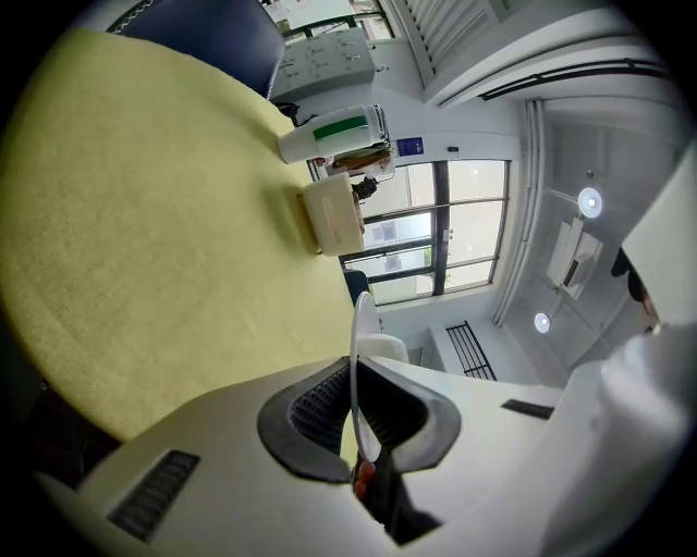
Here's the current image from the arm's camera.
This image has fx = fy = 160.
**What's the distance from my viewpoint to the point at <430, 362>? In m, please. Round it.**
4.8 m

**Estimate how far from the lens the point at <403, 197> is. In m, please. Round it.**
3.2 m

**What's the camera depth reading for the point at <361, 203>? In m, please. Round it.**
3.2 m

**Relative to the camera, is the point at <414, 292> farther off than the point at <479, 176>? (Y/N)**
Y

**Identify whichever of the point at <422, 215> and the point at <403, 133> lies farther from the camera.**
the point at <422, 215>

